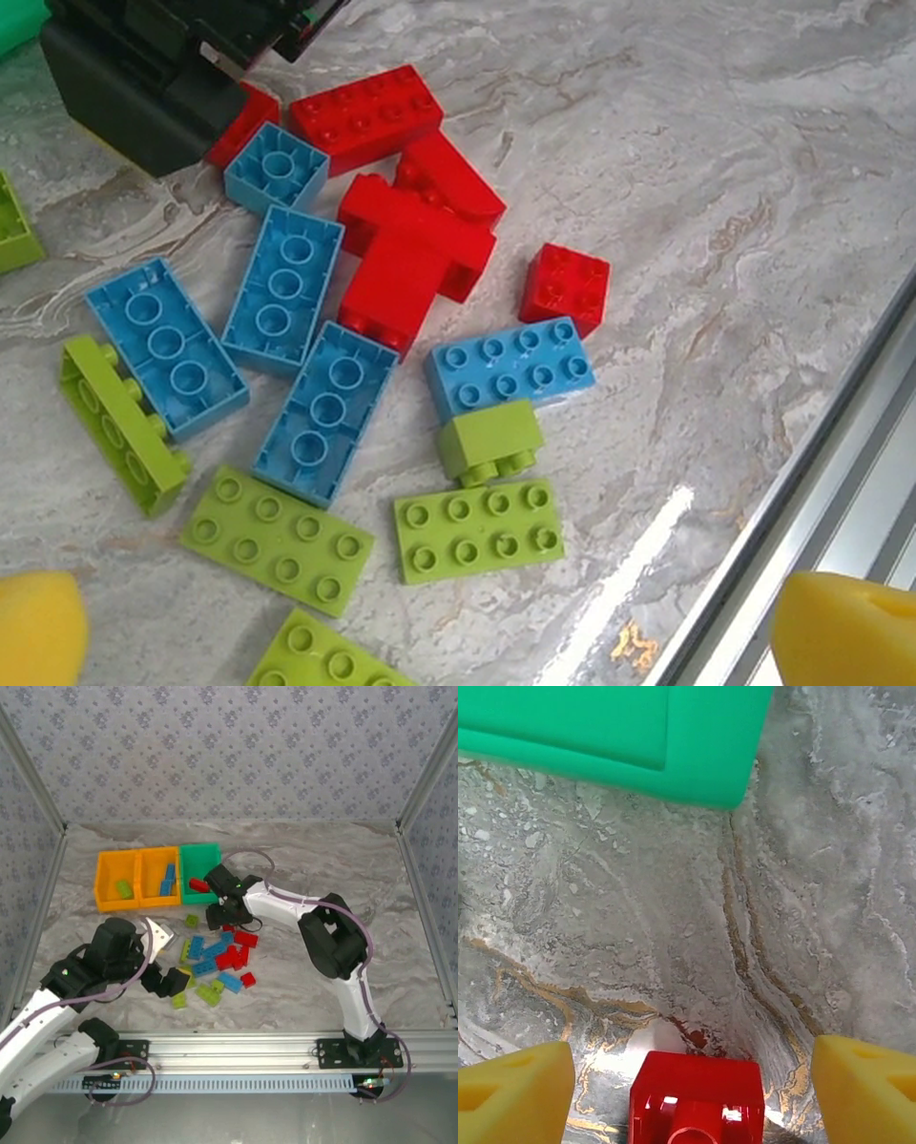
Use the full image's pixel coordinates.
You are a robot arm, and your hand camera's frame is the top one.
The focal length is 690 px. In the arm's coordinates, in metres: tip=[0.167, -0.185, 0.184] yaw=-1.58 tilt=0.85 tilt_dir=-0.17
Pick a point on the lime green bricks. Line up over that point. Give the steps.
Lime green bricks: at (477, 532)
Spot straight below the gripper: (342, 628)
Offset right in the picture ≈ 0.049 m
Offset up in the picture ≈ 0.034 m
Picture right, in the arm's axes = (cos(yaw), sin(yaw)) = (cos(-1.58), sin(-1.58)) = (-0.009, -1.000)
Picture up, in the arm's axes = (-sin(yaw), cos(yaw)) = (1.000, -0.009)
Move = offset right × picture right + offset up × picture up = 0.049 × (-0.009, -1.000) + 0.034 × (1.000, -0.009) = (0.034, -0.049) m
New position = tip + move = (0.167, -0.185) + (0.034, -0.049) = (0.201, -0.234) m
Length of the move = √(0.034² + (-0.049)²) = 0.060 m
Already lined up (within 0.02 m)? 0.060 ≥ 0.02, so no
